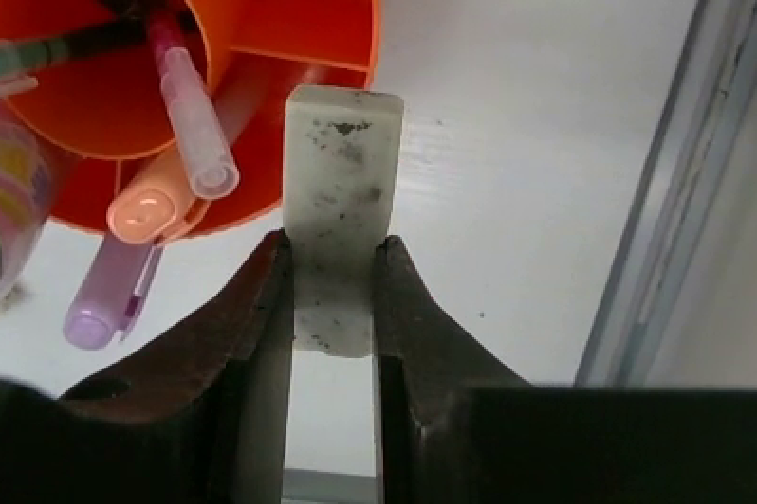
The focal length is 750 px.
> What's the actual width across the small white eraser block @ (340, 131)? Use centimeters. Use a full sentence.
The small white eraser block @ (340, 131) is approximately 2.0 centimeters in width.
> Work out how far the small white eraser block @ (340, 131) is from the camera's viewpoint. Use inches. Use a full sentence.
The small white eraser block @ (340, 131) lies at roughly 5.2 inches from the camera.
